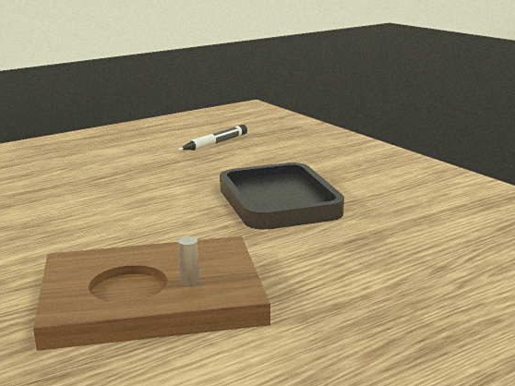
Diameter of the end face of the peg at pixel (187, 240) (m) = 0.012
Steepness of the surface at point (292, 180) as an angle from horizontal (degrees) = 0
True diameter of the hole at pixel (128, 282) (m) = 0.048
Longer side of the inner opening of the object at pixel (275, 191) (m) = 0.095
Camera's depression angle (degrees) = 21
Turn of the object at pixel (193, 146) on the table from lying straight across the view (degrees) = 48
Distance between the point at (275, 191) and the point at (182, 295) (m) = 0.205
